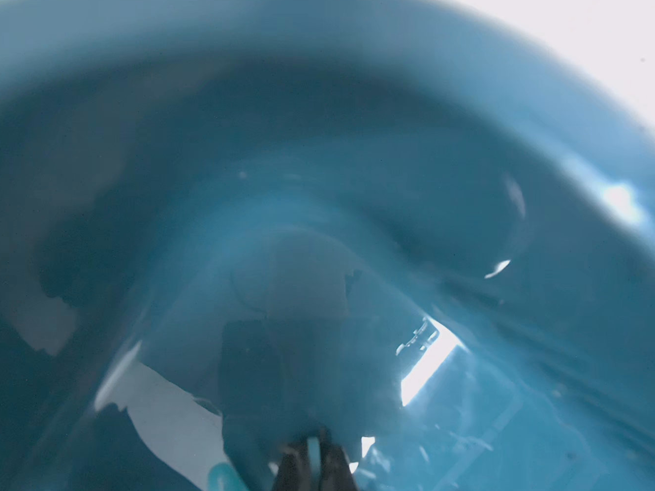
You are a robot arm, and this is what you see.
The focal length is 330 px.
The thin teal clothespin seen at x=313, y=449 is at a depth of 9.0 centimeters.
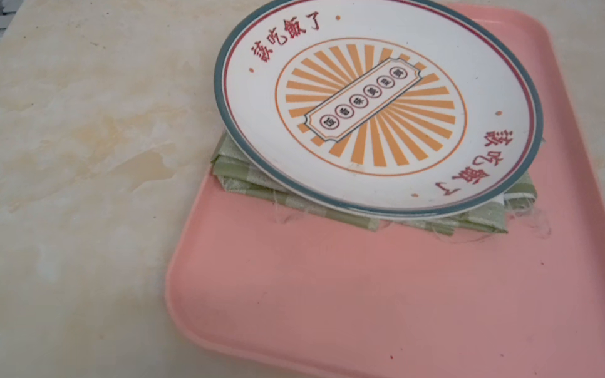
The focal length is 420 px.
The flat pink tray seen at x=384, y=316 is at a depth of 21.3 centimeters.
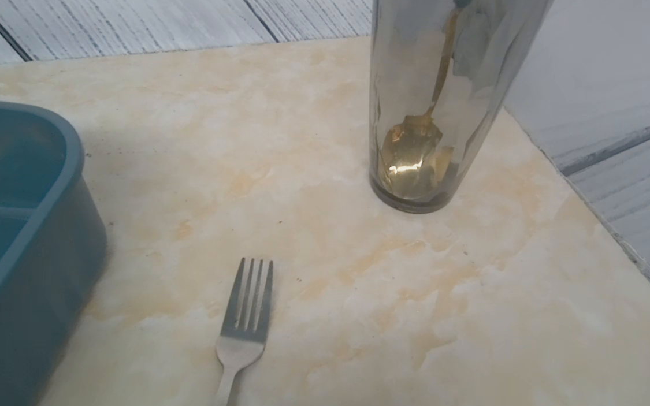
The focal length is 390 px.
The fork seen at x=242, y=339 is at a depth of 18.8 centimeters.
